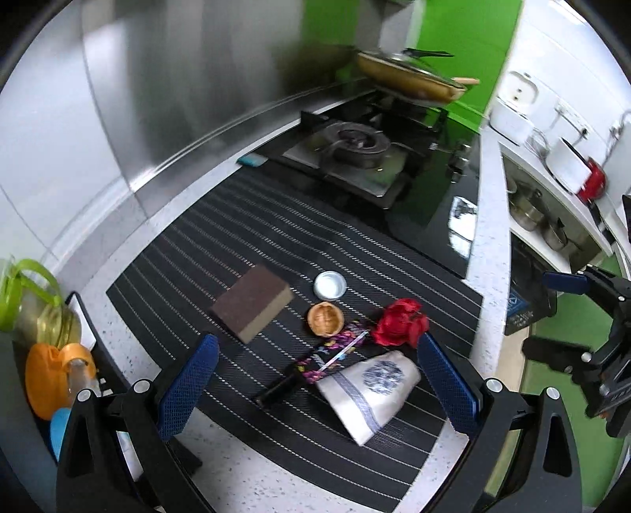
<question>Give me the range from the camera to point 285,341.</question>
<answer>Point 285,341 sits about 23.4 centimeters away.</answer>
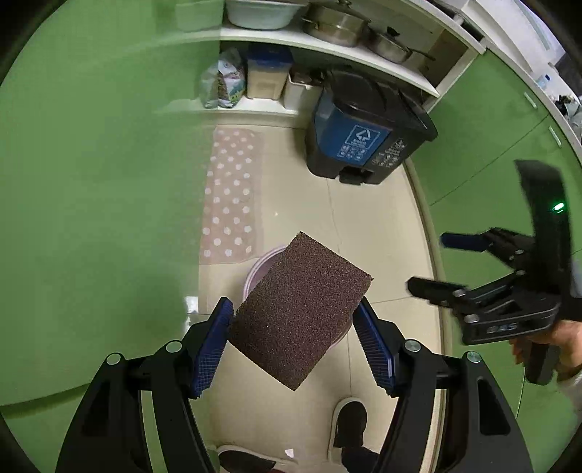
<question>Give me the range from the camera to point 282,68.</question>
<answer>Point 282,68 sits about 65.5 centimeters away.</answer>
